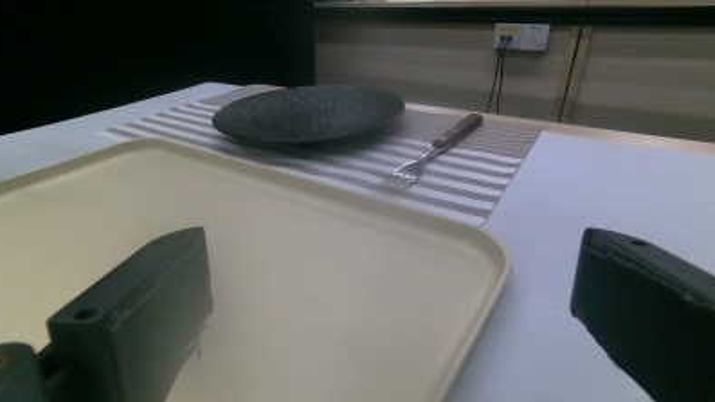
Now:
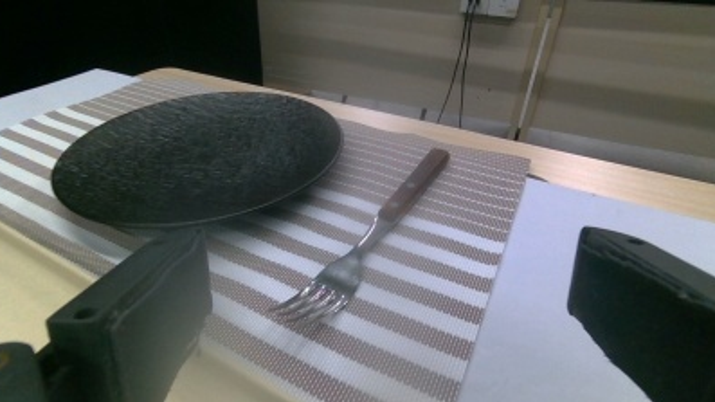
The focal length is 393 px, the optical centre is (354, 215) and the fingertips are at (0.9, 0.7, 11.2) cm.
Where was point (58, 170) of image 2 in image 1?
[214, 122]
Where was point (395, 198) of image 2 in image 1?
[444, 135]
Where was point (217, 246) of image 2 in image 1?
[323, 160]
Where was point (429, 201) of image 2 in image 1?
[468, 141]
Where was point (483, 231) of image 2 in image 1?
[507, 154]
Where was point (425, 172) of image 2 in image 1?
[465, 124]
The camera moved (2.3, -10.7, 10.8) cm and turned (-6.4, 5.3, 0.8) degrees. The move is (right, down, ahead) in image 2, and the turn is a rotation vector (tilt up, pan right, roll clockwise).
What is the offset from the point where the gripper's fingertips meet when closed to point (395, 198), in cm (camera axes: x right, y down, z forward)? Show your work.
Match in image 1: (444, 135)
Lens distortion: small
Corrected for the turn = (444, 135) rotated by (6.4, -5.3, -0.8) degrees = (407, 89)
Shift in y = 89 - 198 = -109 px
Pixels from centre = 89 - 215 = -126 px
Depth = (focal length * move down - pixels from centre * move ahead) / shift = (393 * (-10.7) - (-126) * 10.8) / (-109) = (-4205.1 - (-1360.8)) / (-109) = -2844.3 / (-109) = 26.1 cm
Right of the camera = (x - centre x) * depth / focal length = (395 - 354) * 26.1 / 393 = 2.7 cm
Down from the camera = (y - centre y) * depth / focal length = (198 - 215) * 26.1 / 393 = -1.1 cm
From the fingertips = (right, down, depth) - fingertips = (2.7, -1.1, 26.1) - (0.9, 0.7, 11.2) = (1.8, -1.8, 14.9) cm
Between the fingers? no
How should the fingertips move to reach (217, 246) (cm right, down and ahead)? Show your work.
Match in image 1: (323, 160)
Lens distortion: small
Corrected for the turn = (323, 160) rotated by (6.4, -5.3, -0.8) degrees = (284, 114)
Shift in y = 114 - 246 = -132 px
Pixels from centre = 114 - 215 = -101 px
Depth = (focal length * move down - pixels from centre * move ahead) / shift = (393 * (-10.7) - (-101) * 10.8) / (-132) = (-4205.1 - (-1090.8)) / (-132) = -3114.3 / (-132) = 23.6 cm
Right of the camera = (x - centre x) * depth / focal length = (217 - 354) * 23.6 / 393 = -8.2 cm
Down from the camera = (y - centre y) * depth / focal length = (246 - 215) * 23.6 / 393 = 1.9 cm
From the fingertips = (right, down, depth) - fingertips = (-8.2, 1.9, 23.6) - (0.9, 0.7, 11.2) = (-9.1, 1.2, 12.4) cm
Between the fingers? no
